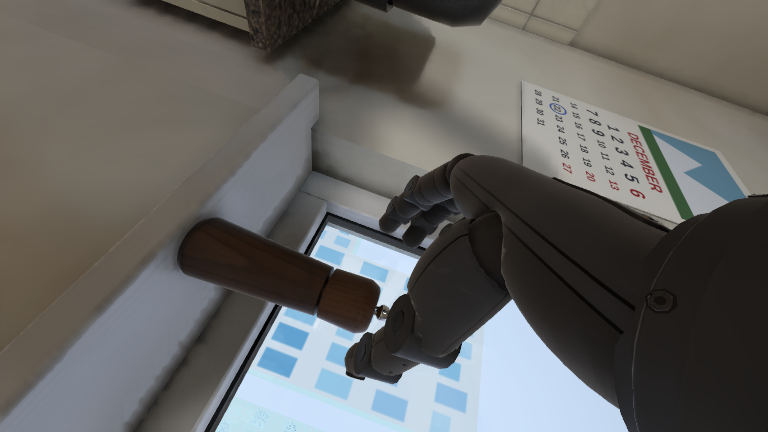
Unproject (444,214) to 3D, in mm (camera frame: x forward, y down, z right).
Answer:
(193, -1, 42)

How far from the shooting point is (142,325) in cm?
21.4

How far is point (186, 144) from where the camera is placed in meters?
0.336

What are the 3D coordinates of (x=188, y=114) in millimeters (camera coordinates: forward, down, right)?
(365, -134, -259)

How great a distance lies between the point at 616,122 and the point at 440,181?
0.667m

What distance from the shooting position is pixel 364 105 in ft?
1.485

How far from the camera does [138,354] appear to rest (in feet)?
0.725

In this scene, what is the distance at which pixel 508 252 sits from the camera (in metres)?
0.073

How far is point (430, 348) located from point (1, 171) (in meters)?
0.441

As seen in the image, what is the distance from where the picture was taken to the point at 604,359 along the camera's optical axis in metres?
0.053

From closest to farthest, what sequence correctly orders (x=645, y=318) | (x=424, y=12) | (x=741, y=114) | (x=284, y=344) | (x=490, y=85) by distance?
1. (x=645, y=318)
2. (x=424, y=12)
3. (x=490, y=85)
4. (x=741, y=114)
5. (x=284, y=344)

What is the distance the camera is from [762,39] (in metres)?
0.700

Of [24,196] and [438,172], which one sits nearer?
[438,172]

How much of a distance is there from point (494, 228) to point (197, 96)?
18.04 inches

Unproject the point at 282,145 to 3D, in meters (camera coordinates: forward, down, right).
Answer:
(0.331, -0.085, -0.122)

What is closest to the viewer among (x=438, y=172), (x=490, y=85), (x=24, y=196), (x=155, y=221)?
(x=438, y=172)

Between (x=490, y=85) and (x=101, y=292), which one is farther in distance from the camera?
(x=490, y=85)

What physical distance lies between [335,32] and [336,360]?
47.804 ft

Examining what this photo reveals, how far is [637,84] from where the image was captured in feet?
2.464

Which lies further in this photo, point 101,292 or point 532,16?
point 532,16

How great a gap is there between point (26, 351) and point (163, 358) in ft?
0.372

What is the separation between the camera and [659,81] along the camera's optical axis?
799 mm

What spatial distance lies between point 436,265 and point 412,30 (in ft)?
2.419
